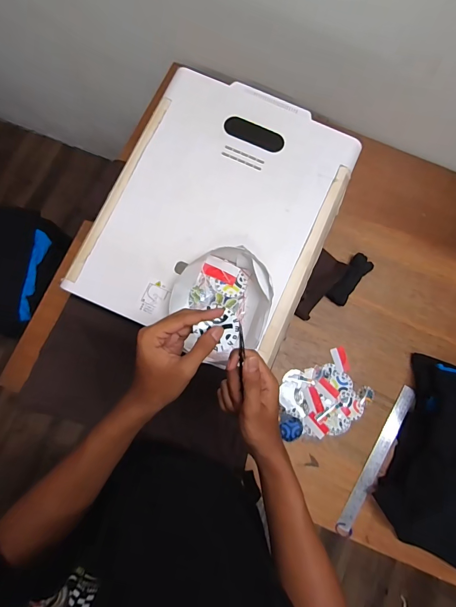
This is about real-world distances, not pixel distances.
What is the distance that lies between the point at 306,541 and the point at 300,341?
41.0 centimetres

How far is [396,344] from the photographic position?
762 millimetres

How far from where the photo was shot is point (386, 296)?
0.781m

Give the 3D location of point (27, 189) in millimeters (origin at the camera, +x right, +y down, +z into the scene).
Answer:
(-1001, -569, 1680)

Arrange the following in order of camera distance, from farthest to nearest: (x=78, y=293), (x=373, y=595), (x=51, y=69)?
1. (x=51, y=69)
2. (x=373, y=595)
3. (x=78, y=293)

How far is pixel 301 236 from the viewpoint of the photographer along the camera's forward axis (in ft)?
2.056

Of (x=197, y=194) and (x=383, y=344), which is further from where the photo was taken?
(x=383, y=344)

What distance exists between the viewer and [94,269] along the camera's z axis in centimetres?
60.9

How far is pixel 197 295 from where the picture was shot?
1.938ft

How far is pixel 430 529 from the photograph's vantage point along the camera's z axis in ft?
2.227

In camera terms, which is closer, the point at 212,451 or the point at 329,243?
the point at 212,451

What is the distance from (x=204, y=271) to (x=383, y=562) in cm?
157.5

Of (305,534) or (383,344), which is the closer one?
(305,534)

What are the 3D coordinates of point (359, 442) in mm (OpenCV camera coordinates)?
(285, 301, 730)

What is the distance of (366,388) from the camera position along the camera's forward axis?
2.457 ft

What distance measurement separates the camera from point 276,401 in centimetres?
42.0

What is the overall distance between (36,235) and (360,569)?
1.775 m

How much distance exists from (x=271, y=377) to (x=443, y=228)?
669mm

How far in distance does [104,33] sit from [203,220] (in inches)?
56.98

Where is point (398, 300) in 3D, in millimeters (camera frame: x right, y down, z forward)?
(397, -8, 785)

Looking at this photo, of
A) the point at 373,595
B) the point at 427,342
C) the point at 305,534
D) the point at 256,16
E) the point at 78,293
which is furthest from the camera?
the point at 373,595

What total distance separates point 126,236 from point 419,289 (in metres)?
0.667

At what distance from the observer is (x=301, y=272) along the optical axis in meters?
0.620
